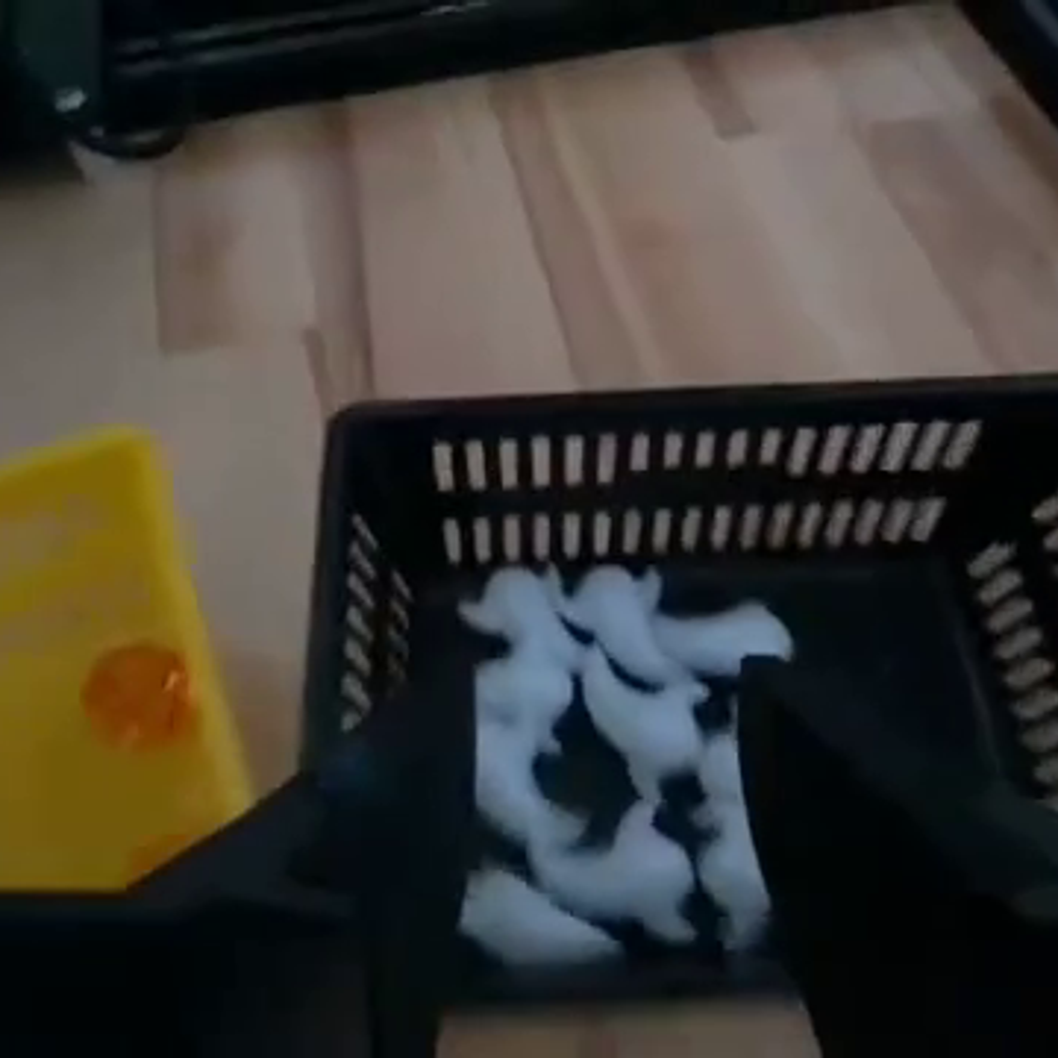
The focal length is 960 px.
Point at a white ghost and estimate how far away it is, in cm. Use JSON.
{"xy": [624, 883], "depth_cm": 18.6}
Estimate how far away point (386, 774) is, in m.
0.07
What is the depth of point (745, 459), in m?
0.20
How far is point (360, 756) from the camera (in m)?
0.08
